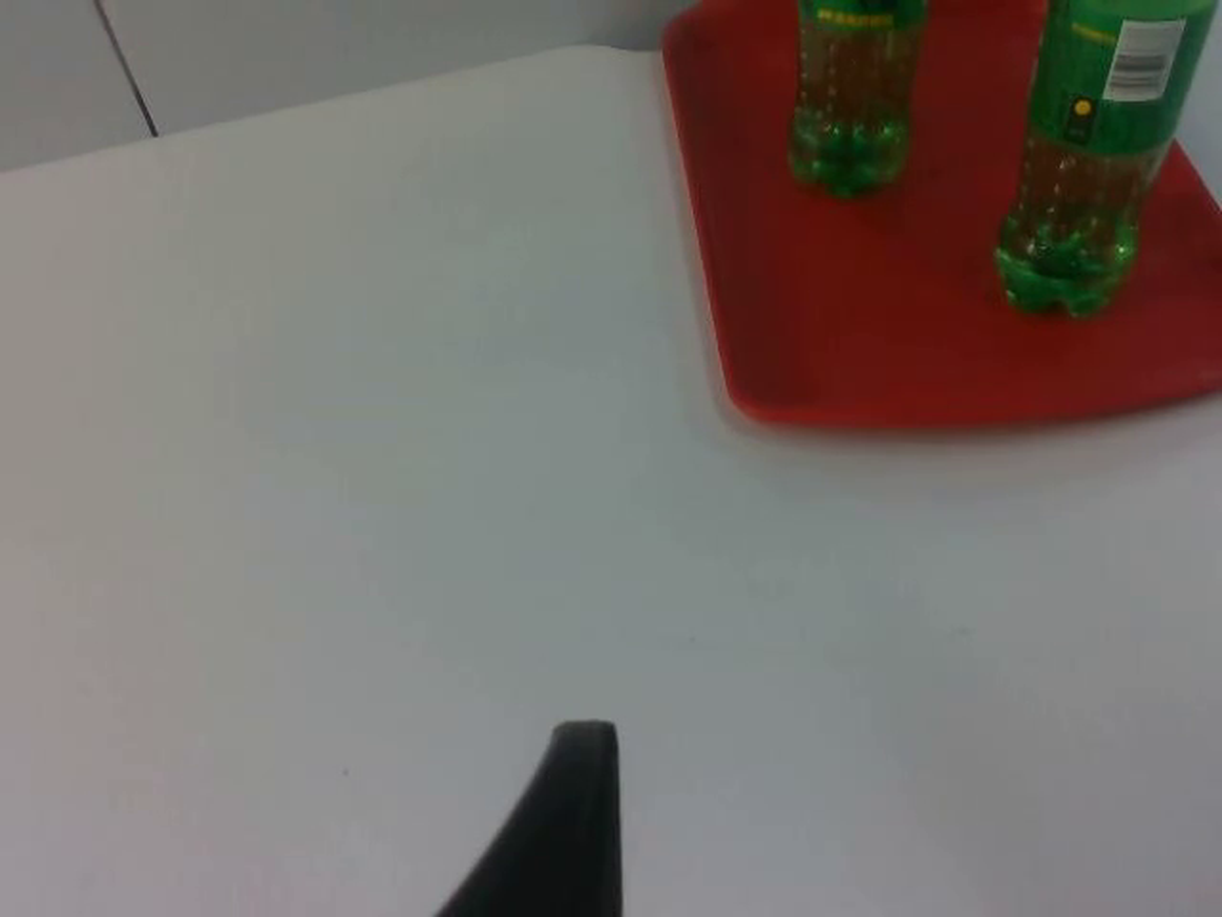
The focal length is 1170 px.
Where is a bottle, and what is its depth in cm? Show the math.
Pixel: (1117, 58)
Edges: (1028, 132), (1160, 165)
Size in the image = √((1160 - 1028)² + (165 - 132)²) = 136 px
True size ≈ 5.5 cm
Depth = focal length · true size / size in the image = 1170 · 5.5 / 136 = 47.3 cm
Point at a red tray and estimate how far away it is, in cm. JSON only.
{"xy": [863, 314], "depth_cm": 56.6}
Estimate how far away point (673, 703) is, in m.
0.442
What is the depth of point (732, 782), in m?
0.421
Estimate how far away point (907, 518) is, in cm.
49.0
